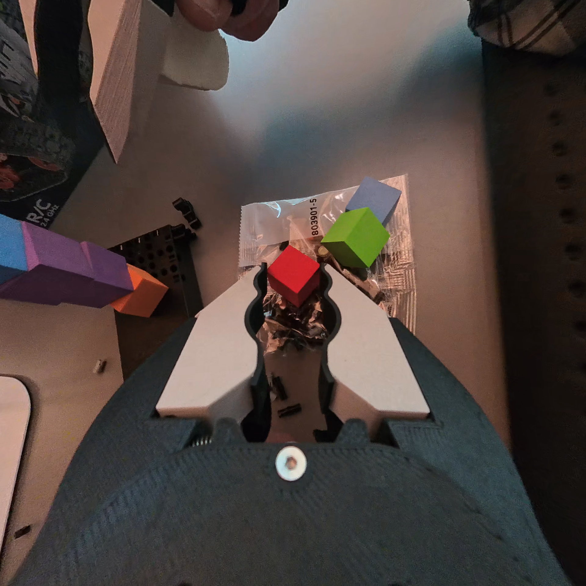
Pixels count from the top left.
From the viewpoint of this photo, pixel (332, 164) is 20 centimeters away.
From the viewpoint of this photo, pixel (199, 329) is 9 centimeters away.
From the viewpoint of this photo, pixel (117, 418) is 6 centimeters away.
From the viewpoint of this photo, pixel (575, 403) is 13 centimeters away.
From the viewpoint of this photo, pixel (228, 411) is 7 centimeters away.
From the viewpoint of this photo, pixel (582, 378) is 13 centimeters away.
